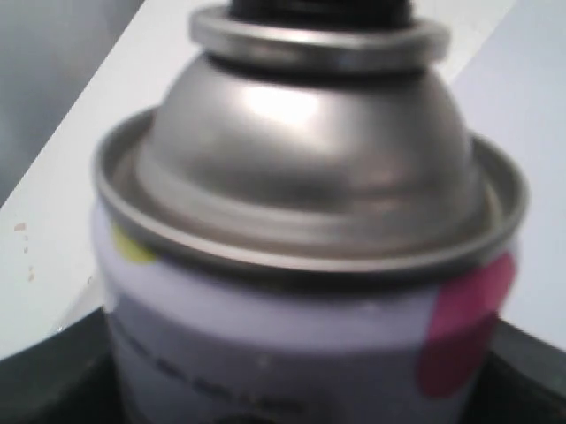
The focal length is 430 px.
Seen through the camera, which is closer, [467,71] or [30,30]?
[467,71]

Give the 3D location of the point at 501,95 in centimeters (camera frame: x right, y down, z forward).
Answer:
(12.2, -5.3, 24.3)

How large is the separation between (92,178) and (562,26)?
0.387 metres

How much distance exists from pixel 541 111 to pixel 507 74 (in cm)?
3.0

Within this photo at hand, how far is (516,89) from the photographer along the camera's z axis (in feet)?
0.785

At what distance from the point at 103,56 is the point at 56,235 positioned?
0.298 metres

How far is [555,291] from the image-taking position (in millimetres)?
205

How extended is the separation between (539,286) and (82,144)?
422 millimetres

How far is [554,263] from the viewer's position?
208mm

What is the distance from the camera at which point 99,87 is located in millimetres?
468

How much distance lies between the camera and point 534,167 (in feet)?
0.734

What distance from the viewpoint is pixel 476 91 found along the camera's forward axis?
0.251 metres

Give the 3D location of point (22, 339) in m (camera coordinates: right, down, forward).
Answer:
(-0.244, 0.139, 0.414)

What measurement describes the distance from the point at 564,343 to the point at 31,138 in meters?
0.643

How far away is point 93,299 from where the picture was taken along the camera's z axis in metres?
0.375

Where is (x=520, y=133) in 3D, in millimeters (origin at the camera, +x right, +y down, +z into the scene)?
(126, -31, 232)

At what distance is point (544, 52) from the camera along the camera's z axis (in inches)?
9.33

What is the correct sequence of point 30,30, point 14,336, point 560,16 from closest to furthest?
point 560,16
point 14,336
point 30,30

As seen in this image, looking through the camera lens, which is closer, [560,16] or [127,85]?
[560,16]

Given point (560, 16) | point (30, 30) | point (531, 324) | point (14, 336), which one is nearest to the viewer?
point (531, 324)

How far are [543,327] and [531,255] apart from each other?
0.033 metres

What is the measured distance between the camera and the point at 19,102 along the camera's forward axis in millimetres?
579
